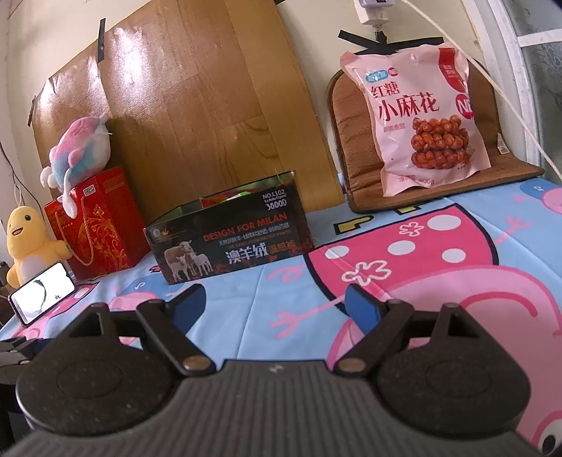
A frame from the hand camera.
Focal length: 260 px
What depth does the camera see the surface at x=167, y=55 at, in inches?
16.1

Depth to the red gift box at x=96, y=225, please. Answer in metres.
0.442

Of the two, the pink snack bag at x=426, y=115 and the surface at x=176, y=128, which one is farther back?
surface at x=176, y=128

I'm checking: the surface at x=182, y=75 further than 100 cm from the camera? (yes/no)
no

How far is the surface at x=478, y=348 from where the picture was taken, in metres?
0.050

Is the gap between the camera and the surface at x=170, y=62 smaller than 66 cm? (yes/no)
yes

